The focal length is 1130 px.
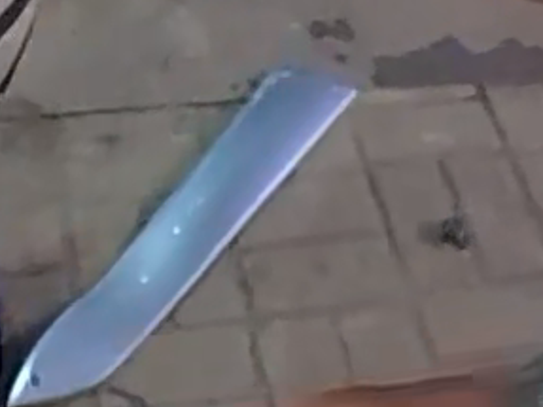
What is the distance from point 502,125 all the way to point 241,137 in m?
0.380

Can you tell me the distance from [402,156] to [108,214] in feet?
1.422

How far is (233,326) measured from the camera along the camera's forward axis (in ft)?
4.764

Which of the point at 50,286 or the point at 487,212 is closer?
the point at 50,286

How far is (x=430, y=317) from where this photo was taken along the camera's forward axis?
149.1 centimetres

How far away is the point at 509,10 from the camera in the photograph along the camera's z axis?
5.761ft

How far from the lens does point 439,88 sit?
1703 mm

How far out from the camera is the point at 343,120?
1.654 metres

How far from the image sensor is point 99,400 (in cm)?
136.1

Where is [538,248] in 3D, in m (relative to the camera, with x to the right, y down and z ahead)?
(0.358, 0.062, 1.557)

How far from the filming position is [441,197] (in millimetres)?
1616

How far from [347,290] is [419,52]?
0.422 metres

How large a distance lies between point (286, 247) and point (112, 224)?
0.785 ft

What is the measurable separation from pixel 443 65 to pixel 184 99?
1.309ft

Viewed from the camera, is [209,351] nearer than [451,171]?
Yes

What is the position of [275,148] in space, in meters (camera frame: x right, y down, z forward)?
(0.005, -0.077, 1.612)

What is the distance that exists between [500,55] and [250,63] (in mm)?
380

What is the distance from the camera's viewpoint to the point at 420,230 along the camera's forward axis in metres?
1.577

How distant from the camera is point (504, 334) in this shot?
58.52 inches

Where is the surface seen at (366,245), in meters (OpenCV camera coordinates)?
(0.128, 0.057, 1.551)
